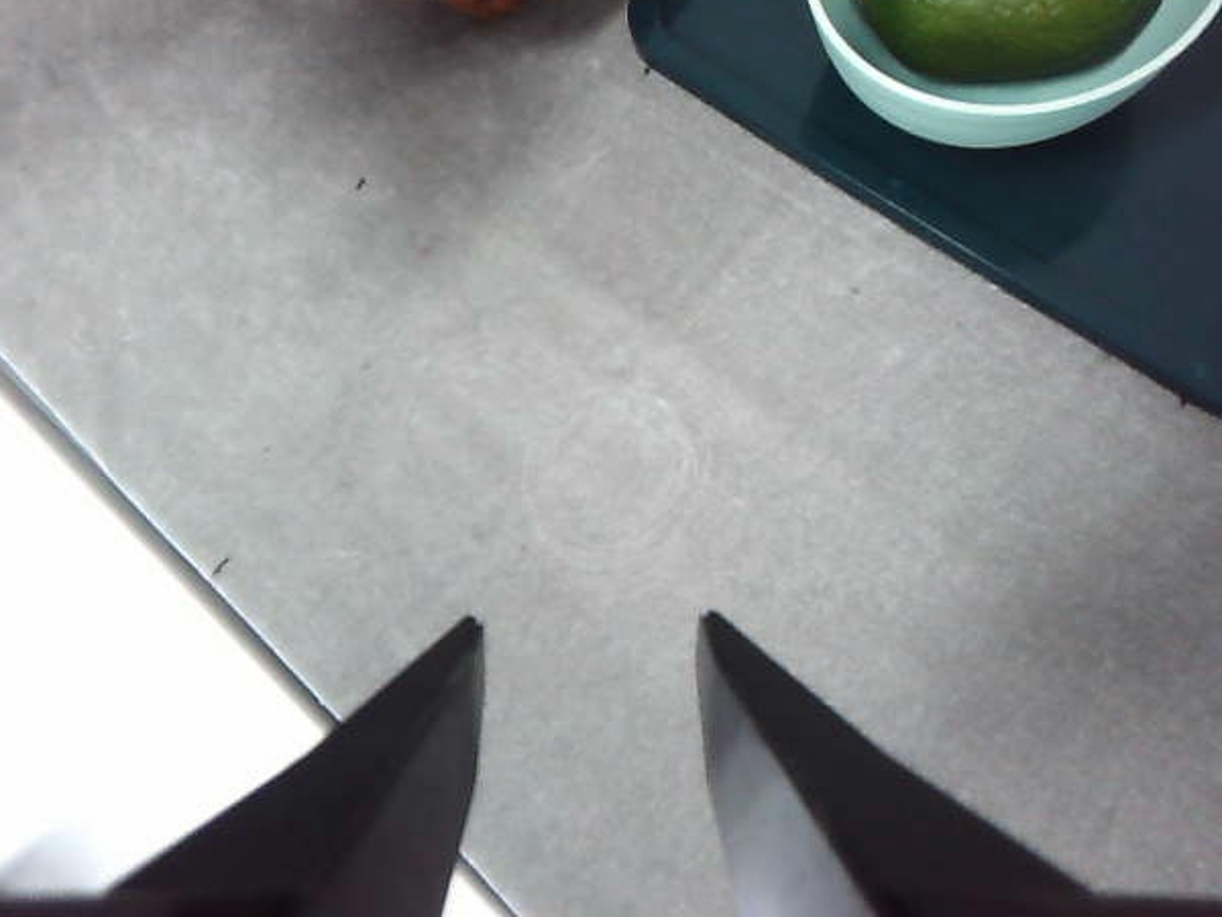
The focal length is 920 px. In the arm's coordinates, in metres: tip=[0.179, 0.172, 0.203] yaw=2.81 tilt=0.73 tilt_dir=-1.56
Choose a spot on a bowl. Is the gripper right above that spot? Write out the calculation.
Bowl: at (937, 119)
Where the gripper would land: (747, 693)
Offset right in the picture ≈ 0.067 m
Offset up in the picture ≈ 0.161 m
Picture right, in the arm's axes = (cos(yaw), sin(yaw)) = (cos(2.81), sin(2.81)) = (-0.946, 0.326)
Picture up, in the arm's axes = (-sin(yaw), cos(yaw)) = (-0.326, -0.946)
Move = offset right × picture right + offset up × picture up = 0.067 × (-0.946, 0.326) + 0.161 × (-0.326, -0.946) = (-0.116, -0.130) m
Goal = tip + move = (0.179, 0.172) + (-0.116, -0.130) = (0.063, 0.042) m
Length of the move = √((-0.116)² + (-0.130)²) = 0.174 m
Lined up (within 0.02 m)? 0.174 ≥ 0.02, so no
